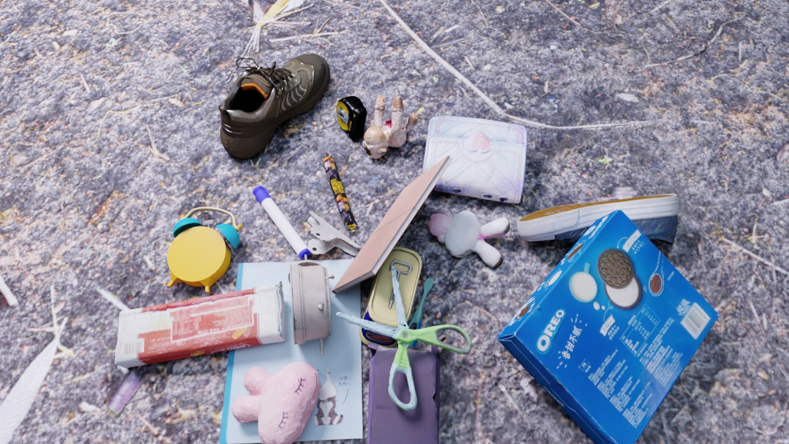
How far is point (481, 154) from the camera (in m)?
0.853
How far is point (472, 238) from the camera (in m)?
0.816
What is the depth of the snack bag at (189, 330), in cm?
76.1
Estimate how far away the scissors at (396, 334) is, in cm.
67.6
